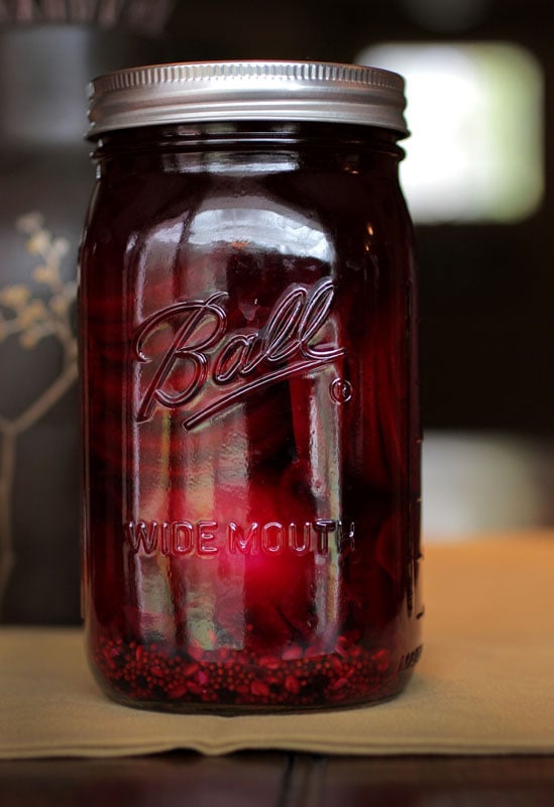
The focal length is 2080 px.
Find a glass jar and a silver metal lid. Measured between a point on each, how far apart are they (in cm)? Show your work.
Glass jar: pixel (251, 390), depth ≈ 56.4 cm
Silver metal lid: pixel (245, 94), depth ≈ 56.2 cm
Gap across the image ≈ 8.0 cm
Depth gap = 56.4 − 56.2 = 0.2 cm
Total distance = √(gap across the image² + depth gap²) = √(8.0² + 0.2²) = 8.0 cm
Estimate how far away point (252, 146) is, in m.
0.569
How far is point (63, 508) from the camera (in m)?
0.688
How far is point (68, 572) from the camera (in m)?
0.688
